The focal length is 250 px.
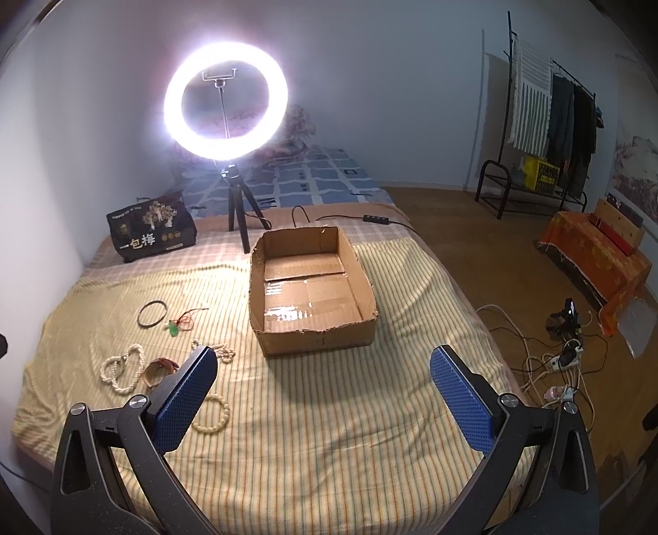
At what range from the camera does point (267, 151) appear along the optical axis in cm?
116.8

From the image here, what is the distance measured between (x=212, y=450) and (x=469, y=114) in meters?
2.363

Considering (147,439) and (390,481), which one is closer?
(147,439)

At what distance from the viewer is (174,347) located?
0.350 m

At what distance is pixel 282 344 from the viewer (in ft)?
1.047

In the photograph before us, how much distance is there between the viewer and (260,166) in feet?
3.952

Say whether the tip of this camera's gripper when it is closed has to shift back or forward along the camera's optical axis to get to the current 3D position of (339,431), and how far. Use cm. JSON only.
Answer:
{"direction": "forward", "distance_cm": 13.2}

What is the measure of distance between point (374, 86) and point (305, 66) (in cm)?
50.1

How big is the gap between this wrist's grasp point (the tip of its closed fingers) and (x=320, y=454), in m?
0.204

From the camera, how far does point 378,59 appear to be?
4.105 feet

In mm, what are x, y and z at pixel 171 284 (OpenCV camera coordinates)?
(-326, 23, 471)

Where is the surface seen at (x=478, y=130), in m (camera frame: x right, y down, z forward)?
(1.298, -1.198, 1.574)

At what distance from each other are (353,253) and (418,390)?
9.98 inches

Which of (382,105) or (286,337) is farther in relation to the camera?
(382,105)

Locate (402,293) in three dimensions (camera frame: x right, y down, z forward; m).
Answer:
(0.143, 0.036, 0.444)

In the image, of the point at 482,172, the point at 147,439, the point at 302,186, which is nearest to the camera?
the point at 147,439

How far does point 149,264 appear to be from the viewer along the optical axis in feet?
1.737

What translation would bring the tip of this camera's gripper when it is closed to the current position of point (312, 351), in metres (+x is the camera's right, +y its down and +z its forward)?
(-0.018, 0.076, 0.227)

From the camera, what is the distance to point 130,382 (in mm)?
288

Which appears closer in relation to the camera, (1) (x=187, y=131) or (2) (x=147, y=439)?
(2) (x=147, y=439)

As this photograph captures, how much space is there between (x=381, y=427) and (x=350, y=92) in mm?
1842

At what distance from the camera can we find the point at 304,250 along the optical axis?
1.757ft

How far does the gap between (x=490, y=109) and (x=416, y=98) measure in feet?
2.343

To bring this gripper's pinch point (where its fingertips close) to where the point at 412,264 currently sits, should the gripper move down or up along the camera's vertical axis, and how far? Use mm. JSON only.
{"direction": "up", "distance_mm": 55}

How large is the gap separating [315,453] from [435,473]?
14.8cm

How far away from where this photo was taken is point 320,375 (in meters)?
0.325

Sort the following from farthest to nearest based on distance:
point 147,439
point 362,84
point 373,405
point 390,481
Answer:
point 362,84 → point 373,405 → point 390,481 → point 147,439
